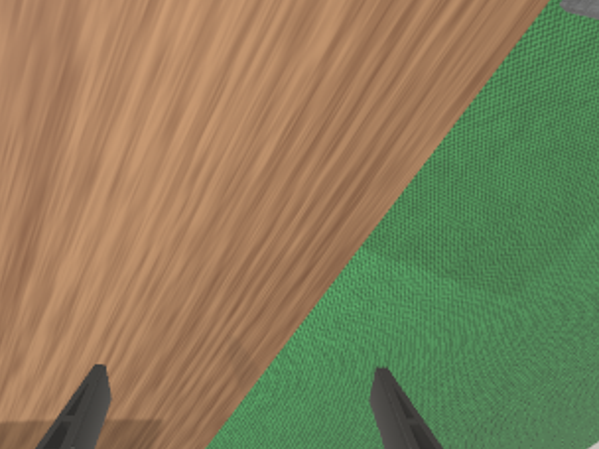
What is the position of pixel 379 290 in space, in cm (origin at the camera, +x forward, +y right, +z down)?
(167.5, 28.4, 24.6)

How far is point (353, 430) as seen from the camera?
2.249 meters

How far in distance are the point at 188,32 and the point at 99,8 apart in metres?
0.035

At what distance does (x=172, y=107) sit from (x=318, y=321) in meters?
1.531

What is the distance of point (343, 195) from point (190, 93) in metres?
0.106

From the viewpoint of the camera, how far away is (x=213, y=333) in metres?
0.291

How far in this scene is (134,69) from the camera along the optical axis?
184 mm

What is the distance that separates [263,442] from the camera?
2047 mm

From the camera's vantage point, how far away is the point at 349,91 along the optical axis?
226 mm

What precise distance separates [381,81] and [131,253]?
15.6 cm

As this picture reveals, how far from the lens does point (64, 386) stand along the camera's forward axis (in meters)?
0.273

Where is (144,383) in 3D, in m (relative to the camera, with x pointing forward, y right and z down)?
(0.297, -0.109, 0.112)

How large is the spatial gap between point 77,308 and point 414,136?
213mm

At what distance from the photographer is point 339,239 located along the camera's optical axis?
0.280 meters

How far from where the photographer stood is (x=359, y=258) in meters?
1.545

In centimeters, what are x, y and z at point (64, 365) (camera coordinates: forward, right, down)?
(26.2, -15.0, 9.0)

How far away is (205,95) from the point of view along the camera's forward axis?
0.661 ft
